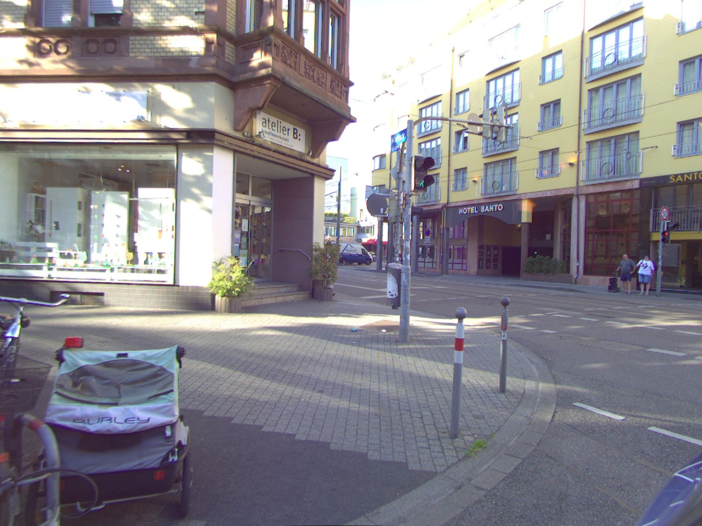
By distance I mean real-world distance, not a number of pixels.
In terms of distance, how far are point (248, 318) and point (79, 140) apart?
4.86 meters

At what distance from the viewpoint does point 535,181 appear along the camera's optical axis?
2656 centimetres

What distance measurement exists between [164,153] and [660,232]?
21977mm

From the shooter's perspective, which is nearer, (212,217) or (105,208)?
(212,217)

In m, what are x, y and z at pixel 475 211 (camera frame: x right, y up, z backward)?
(8.67, 3.46, -30.69)

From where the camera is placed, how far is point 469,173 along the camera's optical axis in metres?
31.0

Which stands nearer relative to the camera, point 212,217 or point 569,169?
point 212,217

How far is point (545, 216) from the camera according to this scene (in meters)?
37.6

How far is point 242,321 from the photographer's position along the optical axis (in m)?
7.68

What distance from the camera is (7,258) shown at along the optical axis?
8.96 meters

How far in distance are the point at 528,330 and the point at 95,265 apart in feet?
28.9

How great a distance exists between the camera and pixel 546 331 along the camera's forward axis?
8.63 m

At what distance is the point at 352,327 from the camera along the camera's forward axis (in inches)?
312

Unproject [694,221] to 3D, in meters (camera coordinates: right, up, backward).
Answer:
(15.39, 1.80, -20.00)

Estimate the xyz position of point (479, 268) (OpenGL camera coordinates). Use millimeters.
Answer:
(9943, -433, -34160)

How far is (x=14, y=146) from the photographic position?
945 centimetres

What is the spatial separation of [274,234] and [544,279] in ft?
64.1

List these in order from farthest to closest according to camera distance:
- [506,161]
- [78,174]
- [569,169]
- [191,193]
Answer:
[506,161]
[569,169]
[78,174]
[191,193]

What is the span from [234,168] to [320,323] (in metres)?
4.96

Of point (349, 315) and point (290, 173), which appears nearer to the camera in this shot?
point (349, 315)

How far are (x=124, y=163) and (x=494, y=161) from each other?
973 inches

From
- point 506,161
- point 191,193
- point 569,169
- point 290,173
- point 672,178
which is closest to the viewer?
point 191,193

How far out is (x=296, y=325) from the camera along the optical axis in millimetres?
7768
